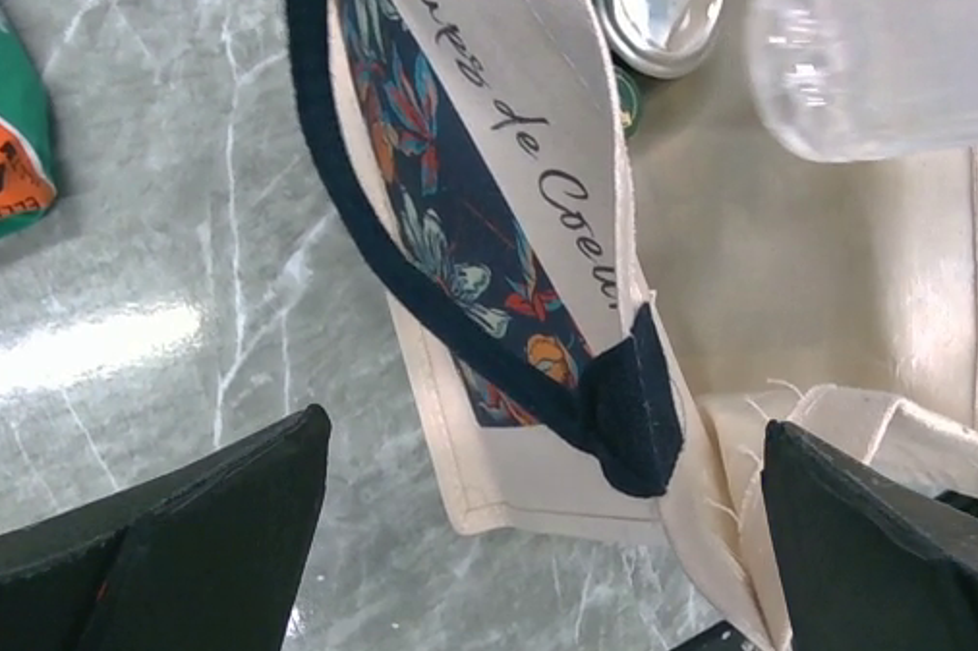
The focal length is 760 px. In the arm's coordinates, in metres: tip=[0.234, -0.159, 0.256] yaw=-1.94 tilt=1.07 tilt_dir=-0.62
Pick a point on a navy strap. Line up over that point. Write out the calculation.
Navy strap: at (621, 420)
Spot straight below the gripper: (357, 439)
Offset right in the image: about 0.022 m
Offset up in the image: about 0.003 m
Image right, in the arm's axes = (cos(yaw), sin(yaw)) = (cos(-1.94), sin(-1.94)) = (-0.361, -0.933)
Image up, in the arm's axes = (-sin(yaw), cos(yaw)) = (0.933, -0.361)
Move = offset right * image right + offset up * image up = 0.022 * (-0.361, -0.933) + 0.003 * (0.933, -0.361) = (-0.005, -0.022) m
New position = tip + move = (0.234, -0.159) + (-0.005, -0.022) = (0.229, -0.181) m
Distance to move = sqrt((-0.005)^2 + (-0.022)^2) = 0.023 m
Already lined up (within 0.02 m)? 0.023 >= 0.02, so no
